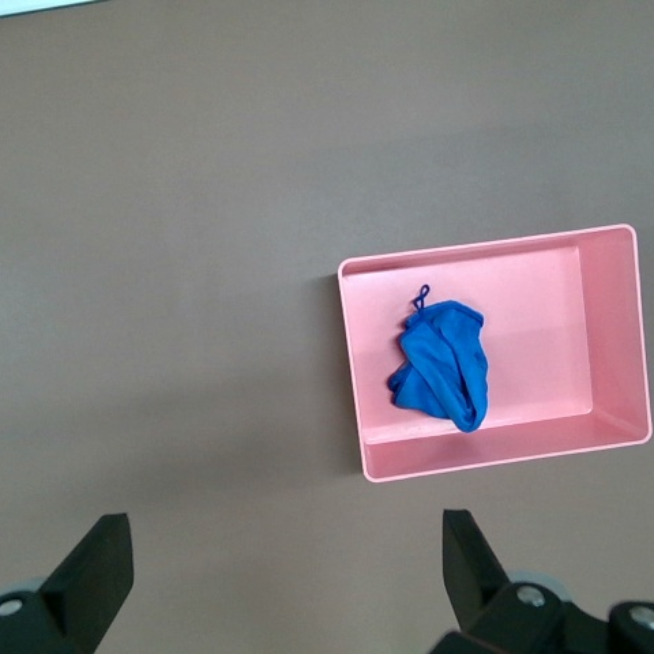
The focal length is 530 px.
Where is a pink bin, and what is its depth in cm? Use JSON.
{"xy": [556, 296], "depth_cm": 65.1}
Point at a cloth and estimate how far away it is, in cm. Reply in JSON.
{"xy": [442, 380], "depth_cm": 60.9}
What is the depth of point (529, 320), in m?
0.65
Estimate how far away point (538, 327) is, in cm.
65.4
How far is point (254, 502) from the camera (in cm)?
66.2
